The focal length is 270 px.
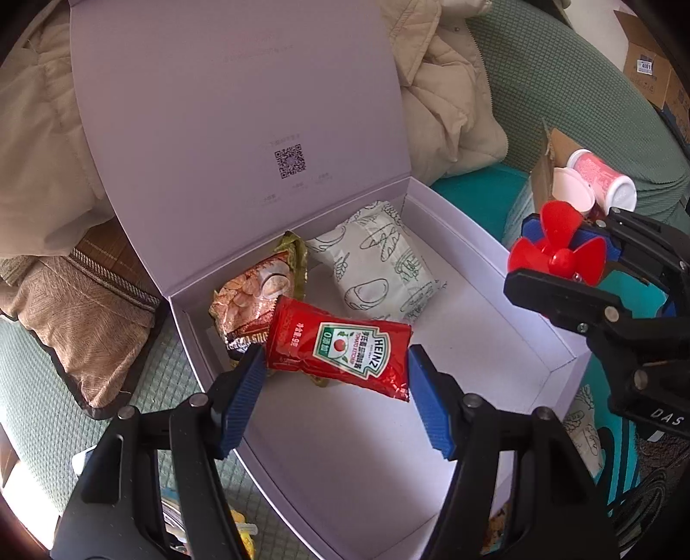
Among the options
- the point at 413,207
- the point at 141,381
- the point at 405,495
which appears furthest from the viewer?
the point at 413,207

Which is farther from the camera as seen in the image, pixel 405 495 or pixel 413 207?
pixel 413 207

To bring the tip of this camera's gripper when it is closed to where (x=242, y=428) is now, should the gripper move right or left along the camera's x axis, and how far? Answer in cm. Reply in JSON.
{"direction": "left", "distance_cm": 3.3}

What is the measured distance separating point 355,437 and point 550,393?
0.554ft

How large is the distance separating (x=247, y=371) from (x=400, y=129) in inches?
8.17

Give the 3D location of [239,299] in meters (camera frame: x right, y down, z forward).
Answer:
(-0.058, 0.014, 0.151)

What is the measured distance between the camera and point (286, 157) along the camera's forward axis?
153 millimetres

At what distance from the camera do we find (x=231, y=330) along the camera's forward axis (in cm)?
14.8

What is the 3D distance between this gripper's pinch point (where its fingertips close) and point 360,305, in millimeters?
53

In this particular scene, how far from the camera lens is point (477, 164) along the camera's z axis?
30.1 centimetres

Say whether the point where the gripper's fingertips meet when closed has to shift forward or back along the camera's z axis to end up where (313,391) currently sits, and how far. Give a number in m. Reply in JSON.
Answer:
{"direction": "forward", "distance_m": 0.039}

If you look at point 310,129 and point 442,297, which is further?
point 442,297

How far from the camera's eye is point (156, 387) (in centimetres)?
16.3

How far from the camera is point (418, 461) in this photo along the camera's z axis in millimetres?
141

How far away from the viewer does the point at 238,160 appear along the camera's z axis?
0.138m

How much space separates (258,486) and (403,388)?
0.083 m

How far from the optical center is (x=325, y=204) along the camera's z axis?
0.608ft

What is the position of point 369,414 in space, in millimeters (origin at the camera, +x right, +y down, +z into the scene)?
(22, 94, 162)

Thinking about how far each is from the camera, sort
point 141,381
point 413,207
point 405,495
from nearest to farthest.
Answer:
1. point 405,495
2. point 141,381
3. point 413,207

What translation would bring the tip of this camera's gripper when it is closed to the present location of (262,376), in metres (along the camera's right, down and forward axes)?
(-0.032, 0.009, -0.024)

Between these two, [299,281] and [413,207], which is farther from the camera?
[413,207]

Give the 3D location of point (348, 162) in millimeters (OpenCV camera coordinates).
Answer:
(9, -83, 180)

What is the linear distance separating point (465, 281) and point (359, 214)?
0.116 meters

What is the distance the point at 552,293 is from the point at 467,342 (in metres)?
0.126

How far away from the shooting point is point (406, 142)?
20.2 centimetres

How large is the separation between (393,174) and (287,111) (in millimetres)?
105

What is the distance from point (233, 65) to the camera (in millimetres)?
108
